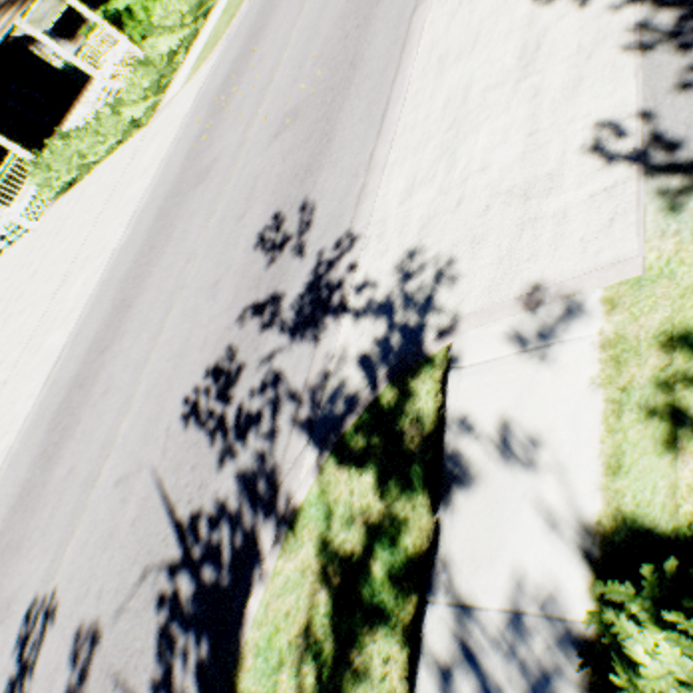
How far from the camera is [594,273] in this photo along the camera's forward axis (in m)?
4.41

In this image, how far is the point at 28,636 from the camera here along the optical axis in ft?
29.8

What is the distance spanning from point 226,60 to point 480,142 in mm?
12745

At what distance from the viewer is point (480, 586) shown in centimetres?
415

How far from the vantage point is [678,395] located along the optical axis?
3.69 meters

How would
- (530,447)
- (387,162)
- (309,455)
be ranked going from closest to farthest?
(530,447)
(309,455)
(387,162)

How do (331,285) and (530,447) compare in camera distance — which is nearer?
(530,447)

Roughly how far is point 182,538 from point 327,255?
3.36 m

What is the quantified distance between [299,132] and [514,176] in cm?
557

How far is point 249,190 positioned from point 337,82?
2311 millimetres

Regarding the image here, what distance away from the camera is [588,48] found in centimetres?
558

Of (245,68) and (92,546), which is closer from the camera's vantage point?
(92,546)

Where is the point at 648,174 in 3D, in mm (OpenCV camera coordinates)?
(2310, -1312, 4480)

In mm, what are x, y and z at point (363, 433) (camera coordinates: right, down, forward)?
(176, 698, 5640)

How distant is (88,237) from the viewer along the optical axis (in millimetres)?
18173

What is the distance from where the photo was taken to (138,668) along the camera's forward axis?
6.92 m

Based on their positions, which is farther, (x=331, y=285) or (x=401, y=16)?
(x=401, y=16)

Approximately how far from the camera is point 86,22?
39583 millimetres

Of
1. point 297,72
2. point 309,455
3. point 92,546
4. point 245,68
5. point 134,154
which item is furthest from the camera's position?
point 134,154

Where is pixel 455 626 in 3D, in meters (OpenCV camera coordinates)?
(0.70, 1.68, 4.19)

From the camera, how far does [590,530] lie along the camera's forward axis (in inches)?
146

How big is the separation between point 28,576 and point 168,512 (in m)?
3.41

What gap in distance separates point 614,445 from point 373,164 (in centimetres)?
512
